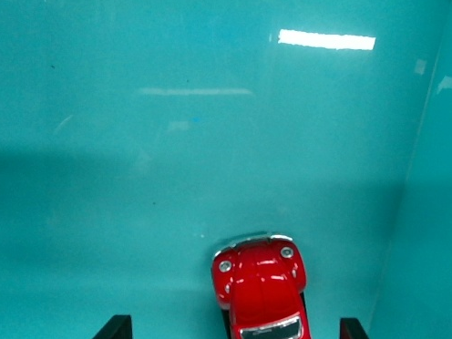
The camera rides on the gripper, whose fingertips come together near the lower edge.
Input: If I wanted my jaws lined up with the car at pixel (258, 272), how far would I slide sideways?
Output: It's 0.9 cm right.
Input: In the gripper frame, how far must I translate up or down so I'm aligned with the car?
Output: Target offset 1.4 cm up.
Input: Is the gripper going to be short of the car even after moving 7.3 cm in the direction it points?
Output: no
